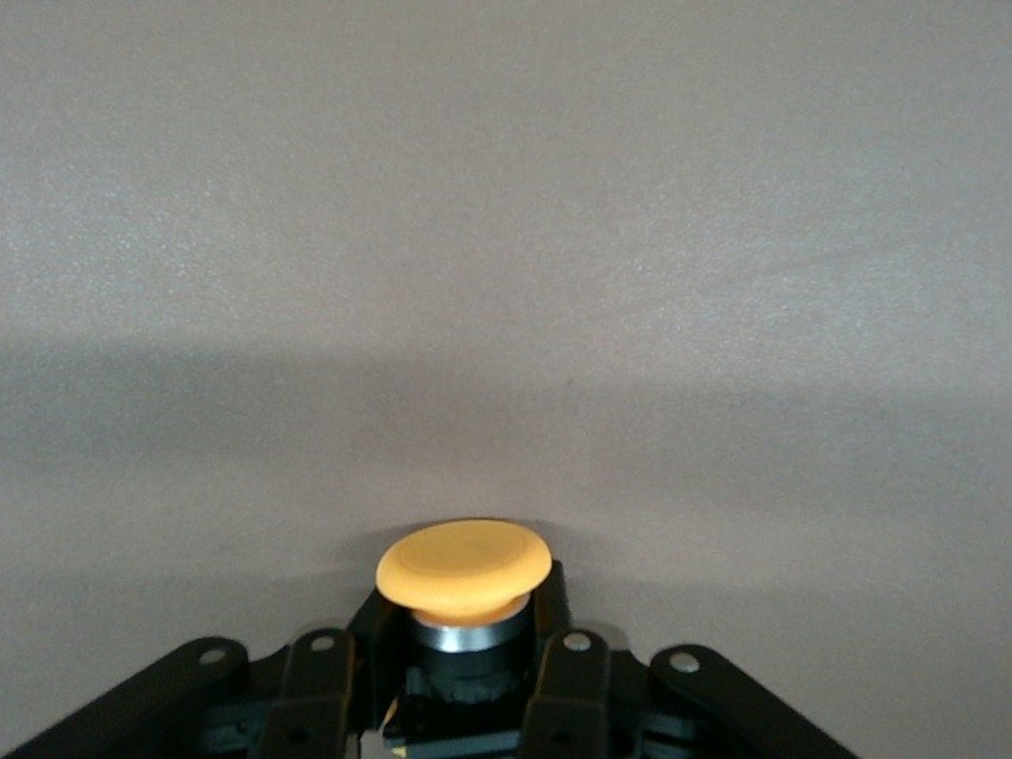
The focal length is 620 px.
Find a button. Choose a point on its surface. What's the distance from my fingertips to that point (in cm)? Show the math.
Where the fingertips would meet: at (472, 617), depth ≈ 16.4 cm
Button: at (465, 573), depth ≈ 12.7 cm
Forward = object depth − fingertip depth = 12.7 − 16.4 = -3.7 cm
Right of the fingertips ≈ 0.1 cm
Down from the fingertips ≈ -2.3 cm
Distance = √(forward² + right² + down²) = √((-3.7)² + 0.1² + (-2.3)²) = 4.4 cm
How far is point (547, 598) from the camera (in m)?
0.137
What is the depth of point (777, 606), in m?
0.160
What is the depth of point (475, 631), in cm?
12.4
